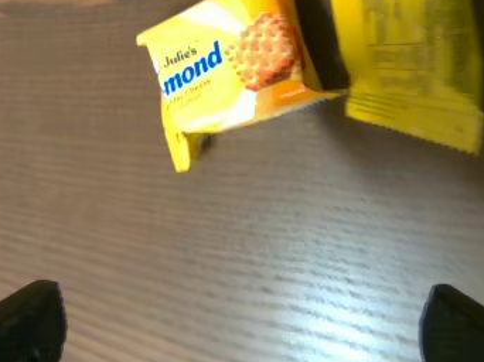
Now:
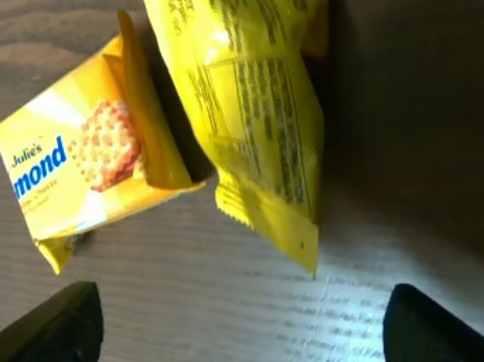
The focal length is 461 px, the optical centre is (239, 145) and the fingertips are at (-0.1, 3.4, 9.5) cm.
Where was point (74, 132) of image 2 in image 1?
[232, 38]
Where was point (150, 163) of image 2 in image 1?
[304, 68]
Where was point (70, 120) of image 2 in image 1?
[229, 28]
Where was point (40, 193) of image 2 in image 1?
[192, 90]
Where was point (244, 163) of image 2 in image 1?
[413, 64]
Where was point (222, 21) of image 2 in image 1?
out of view
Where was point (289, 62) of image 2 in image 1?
out of view
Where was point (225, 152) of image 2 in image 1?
[388, 57]
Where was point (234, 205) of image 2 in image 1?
[369, 110]
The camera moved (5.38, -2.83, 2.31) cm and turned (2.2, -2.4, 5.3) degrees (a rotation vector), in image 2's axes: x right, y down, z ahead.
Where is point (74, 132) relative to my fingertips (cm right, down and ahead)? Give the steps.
Match in image 1: (232, 38)
Lens distortion: small
With the camera's turn undone = (232, 38) rotated by (-2.2, 2.4, -5.3) degrees = (242, 57)
Disparity in x = 242 − 74 = 168 px
Pixels from centre = 242 − 239 = 3 px
Depth = (focal length × move right − pixels from centre × move ahead) ÷ disparity = (461 × 5.38 − 3 × 2.31) ÷ 168 = (2480.18 − 6.93) ÷ 168 = 2473.25 ÷ 168 = 14.7 cm
Right of the camera = (x − centre x) × depth ÷ focal length = (74 − 239) × 14.7 ÷ 461 = -5.3 cm
Down from the camera = (y − centre y) × depth ÷ focal length = (132 − 145) × 14.7 ÷ 461 = -0.4 cm
Offset = (right, down, depth) − fingertips = (-5.3, -0.4, 14.7) − (-0.1, 3.4, 9.5) = (-5.2, -3.8, 5.2) cm
Between the fingers? no
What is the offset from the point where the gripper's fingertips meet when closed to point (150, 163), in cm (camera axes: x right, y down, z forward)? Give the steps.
Match in image 1: (304, 68)
Lens distortion: small
With the camera's turn undone = (304, 68) rotated by (-2.2, 2.4, -5.3) degrees = (317, 79)
Disparity in x = 317 − 150 = 167 px
Pixels from centre = 317 − 239 = 78 px
Depth = (focal length × move right − pixels from centre × move ahead) ÷ disparity = (461 × 5.38 − 78 × 2.31) ÷ 167 = (2480.18 − 180.18) ÷ 167 = 2300 ÷ 167 = 13.8 cm
Right of the camera = (x − centre x) × depth ÷ focal length = (150 − 239) × 13.8 ÷ 461 = -2.7 cm
Down from the camera = (y − centre y) × depth ÷ focal length = (163 − 145) × 13.8 ÷ 461 = 0.5 cm
Offset = (right, down, depth) − fingertips = (-2.7, 0.5, 13.8) − (-0.1, 3.4, 9.5) = (-2.6, -2.9, 4.3) cm
Between the fingers? no
